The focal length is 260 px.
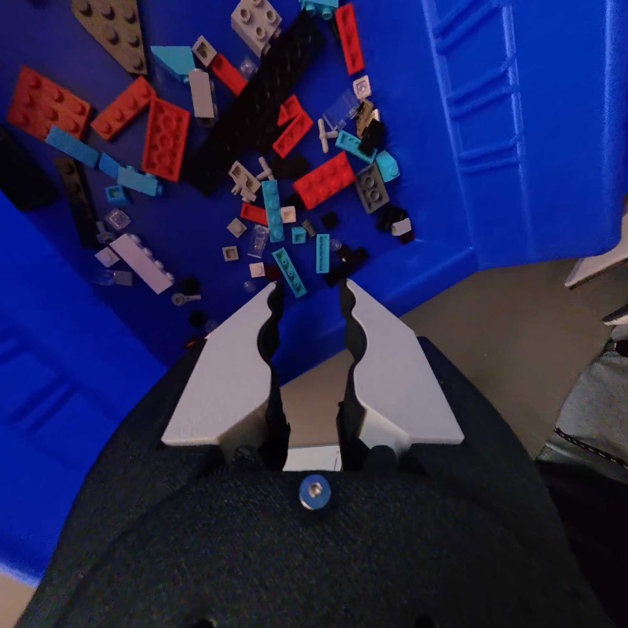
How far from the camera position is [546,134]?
100 mm

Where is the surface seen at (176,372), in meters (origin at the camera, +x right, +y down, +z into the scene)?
(-0.042, 0.018, 0.081)

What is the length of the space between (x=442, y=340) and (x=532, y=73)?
6.60 inches

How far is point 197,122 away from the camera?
130mm

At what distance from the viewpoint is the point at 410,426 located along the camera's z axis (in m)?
0.066

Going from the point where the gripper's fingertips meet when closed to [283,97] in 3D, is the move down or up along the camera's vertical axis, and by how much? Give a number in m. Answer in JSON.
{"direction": "up", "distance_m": 0.097}

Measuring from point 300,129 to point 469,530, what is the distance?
17.4 cm

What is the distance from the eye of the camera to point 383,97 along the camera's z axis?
5.65 inches

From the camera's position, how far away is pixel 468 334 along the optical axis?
0.736ft

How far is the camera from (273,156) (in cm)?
14.9

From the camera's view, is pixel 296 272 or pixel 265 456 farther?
pixel 265 456

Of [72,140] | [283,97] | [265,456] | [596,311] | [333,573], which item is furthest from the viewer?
[596,311]

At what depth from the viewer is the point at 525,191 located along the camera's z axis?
0.359 feet

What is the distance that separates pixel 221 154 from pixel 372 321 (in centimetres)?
11.9

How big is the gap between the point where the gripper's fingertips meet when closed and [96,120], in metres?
0.125

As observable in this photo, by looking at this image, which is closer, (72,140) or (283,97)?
(72,140)

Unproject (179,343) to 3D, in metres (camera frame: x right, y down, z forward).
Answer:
(-0.084, 0.018, 0.165)

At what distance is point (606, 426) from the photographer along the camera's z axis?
26.4 cm

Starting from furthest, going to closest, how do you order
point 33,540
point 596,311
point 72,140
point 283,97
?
point 596,311, point 283,97, point 72,140, point 33,540

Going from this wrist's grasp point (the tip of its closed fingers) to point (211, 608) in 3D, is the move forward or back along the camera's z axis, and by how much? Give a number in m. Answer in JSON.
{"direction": "back", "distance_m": 0.114}

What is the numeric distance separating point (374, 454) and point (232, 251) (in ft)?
0.448

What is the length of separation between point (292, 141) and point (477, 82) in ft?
0.287

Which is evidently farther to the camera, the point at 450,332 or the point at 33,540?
the point at 450,332

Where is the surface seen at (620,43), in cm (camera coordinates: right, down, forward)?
(8.8, -7.8, 7.5)

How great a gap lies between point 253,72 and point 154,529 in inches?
7.13

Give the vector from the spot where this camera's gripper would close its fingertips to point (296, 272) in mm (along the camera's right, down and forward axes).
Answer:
(-12, -11, 18)

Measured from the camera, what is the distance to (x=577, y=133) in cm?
9.3
